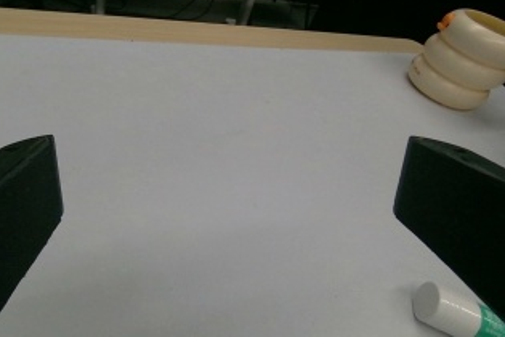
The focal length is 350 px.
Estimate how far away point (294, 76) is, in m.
0.421
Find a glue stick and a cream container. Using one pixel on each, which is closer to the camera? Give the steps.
Glue stick: pixel (449, 312), depth ≈ 21.4 cm
Cream container: pixel (478, 47), depth ≈ 40.3 cm
Depths: 21.4 < 40.3
Closer to the camera: glue stick
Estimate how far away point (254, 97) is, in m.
0.368
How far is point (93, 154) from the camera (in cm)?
25.9
